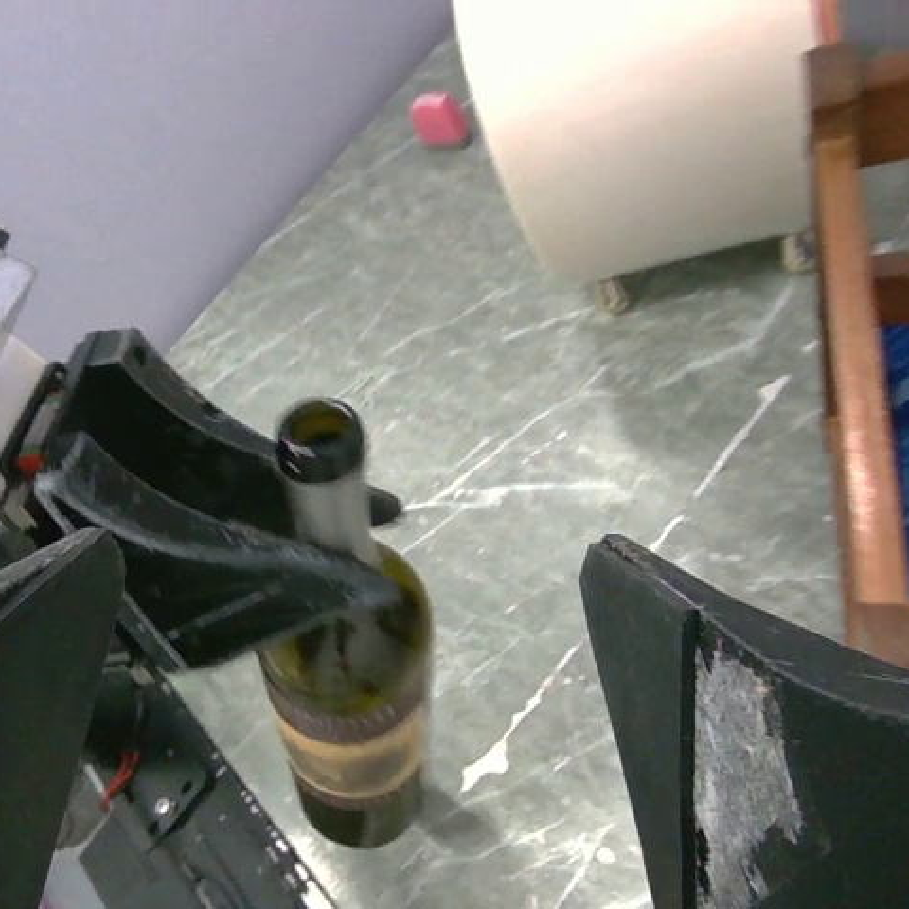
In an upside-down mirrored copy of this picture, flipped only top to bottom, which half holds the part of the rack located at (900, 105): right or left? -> right
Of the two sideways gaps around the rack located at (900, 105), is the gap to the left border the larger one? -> yes
